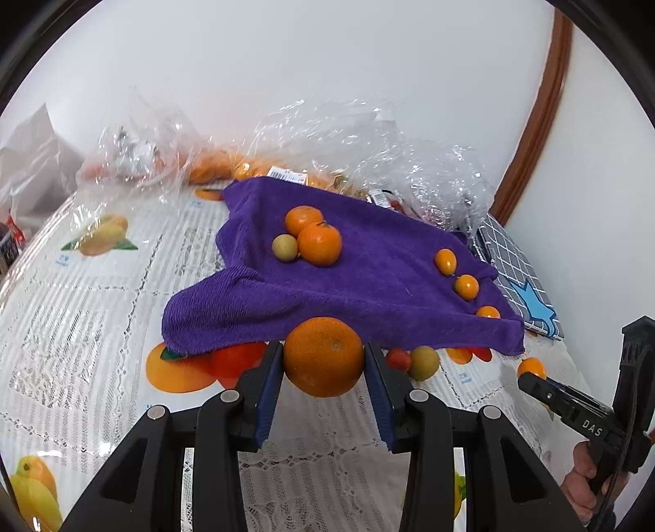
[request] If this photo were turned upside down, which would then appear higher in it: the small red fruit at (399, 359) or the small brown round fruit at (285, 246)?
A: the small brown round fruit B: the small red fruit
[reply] B
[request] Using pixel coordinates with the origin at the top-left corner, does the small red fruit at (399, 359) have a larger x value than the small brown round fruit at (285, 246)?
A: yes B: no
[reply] A
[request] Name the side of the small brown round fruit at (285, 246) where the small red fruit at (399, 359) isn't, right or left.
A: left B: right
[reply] A
